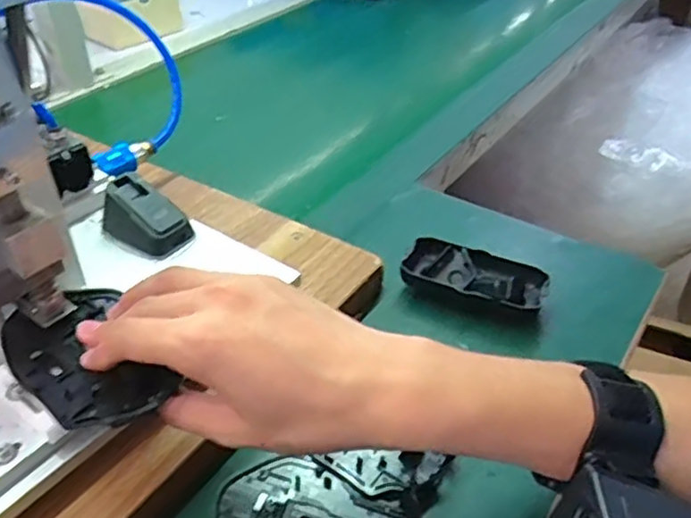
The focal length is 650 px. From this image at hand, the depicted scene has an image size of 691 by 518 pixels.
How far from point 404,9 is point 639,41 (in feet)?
1.759

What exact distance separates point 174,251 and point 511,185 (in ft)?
3.207

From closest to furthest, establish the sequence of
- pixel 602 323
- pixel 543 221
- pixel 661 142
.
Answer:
pixel 602 323 → pixel 661 142 → pixel 543 221

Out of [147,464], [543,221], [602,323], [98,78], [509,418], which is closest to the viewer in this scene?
[509,418]

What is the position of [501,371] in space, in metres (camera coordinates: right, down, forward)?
(0.074, 0.054, 0.313)

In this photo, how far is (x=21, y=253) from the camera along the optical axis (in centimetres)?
31.8

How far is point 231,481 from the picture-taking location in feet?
1.262

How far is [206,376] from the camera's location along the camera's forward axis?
0.943ft

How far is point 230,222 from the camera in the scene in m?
0.555

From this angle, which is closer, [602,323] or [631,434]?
[631,434]

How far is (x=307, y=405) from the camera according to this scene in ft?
0.946

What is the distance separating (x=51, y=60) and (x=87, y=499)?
62.7 centimetres

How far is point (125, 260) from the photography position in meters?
0.479

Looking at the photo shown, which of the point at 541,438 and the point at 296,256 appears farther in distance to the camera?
the point at 296,256

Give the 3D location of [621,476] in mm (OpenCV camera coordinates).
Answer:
(124, 98, 293)

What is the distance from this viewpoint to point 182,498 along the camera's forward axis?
369 millimetres

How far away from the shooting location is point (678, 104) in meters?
1.238

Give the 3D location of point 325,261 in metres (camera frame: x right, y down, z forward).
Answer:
(-0.015, 0.002, 0.509)

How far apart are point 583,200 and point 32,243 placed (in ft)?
3.677

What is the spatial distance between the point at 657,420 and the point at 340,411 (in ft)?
0.497

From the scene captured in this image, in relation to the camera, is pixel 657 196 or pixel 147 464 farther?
pixel 657 196

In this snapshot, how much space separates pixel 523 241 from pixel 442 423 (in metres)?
0.330

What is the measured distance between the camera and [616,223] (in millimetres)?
1259
